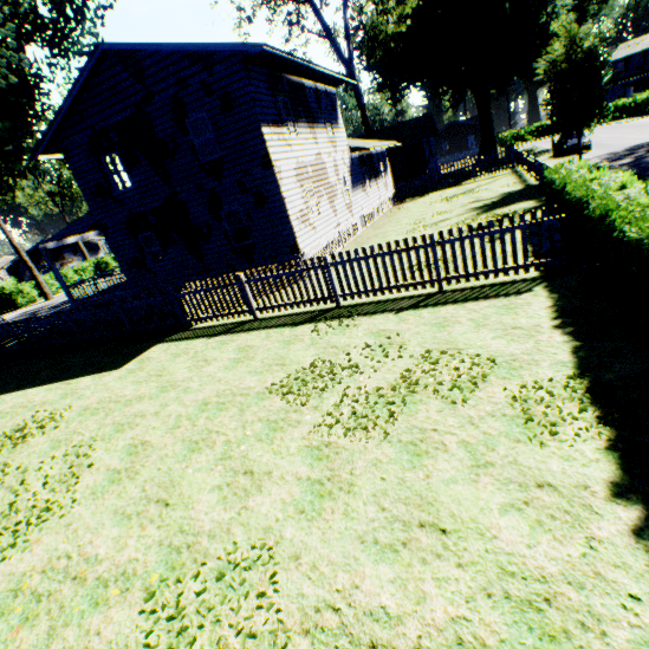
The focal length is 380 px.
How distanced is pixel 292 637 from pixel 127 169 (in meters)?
18.8

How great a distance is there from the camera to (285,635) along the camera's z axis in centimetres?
344

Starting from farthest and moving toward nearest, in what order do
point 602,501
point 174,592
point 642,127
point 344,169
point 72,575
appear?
point 642,127, point 344,169, point 72,575, point 174,592, point 602,501

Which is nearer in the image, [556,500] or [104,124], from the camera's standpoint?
[556,500]

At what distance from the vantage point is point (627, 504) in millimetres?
3566

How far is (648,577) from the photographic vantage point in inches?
117

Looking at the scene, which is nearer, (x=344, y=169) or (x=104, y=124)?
(x=104, y=124)

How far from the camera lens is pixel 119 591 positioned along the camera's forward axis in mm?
4449

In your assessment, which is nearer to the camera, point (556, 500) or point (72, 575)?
point (556, 500)

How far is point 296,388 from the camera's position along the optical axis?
775 cm

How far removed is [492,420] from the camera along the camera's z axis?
5.20 metres

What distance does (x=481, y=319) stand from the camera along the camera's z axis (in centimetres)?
814

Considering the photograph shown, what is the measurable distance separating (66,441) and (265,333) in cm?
539

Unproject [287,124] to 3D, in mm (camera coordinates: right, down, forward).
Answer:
(-1881, -10492, 20357)

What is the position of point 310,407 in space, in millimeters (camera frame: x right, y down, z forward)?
(-248, 1529, 6931)

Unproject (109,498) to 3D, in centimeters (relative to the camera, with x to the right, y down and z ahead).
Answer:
(-347, 282, 620)

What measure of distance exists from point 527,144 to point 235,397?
208 feet

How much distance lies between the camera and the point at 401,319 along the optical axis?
30.9ft

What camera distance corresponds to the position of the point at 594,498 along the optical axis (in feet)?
12.2

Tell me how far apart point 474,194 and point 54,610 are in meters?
27.4

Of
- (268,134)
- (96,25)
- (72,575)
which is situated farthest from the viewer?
(96,25)

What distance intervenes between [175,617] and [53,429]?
7.46 m

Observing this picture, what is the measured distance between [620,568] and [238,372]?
25.7 feet
